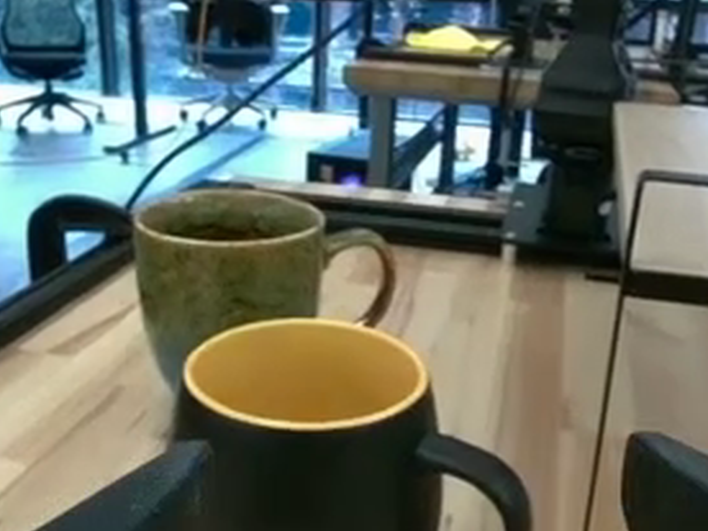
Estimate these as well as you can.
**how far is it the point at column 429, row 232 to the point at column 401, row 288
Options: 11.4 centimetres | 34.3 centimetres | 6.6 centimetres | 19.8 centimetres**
11.4 centimetres

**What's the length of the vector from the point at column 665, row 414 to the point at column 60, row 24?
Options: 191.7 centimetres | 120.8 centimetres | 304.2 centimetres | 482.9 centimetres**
482.9 centimetres

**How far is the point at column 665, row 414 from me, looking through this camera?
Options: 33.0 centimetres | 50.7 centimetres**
50.7 centimetres

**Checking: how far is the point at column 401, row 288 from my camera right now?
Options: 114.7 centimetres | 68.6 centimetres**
68.6 centimetres

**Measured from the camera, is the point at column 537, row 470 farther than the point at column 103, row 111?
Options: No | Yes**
No

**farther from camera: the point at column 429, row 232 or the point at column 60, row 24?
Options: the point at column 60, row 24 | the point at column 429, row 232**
the point at column 60, row 24

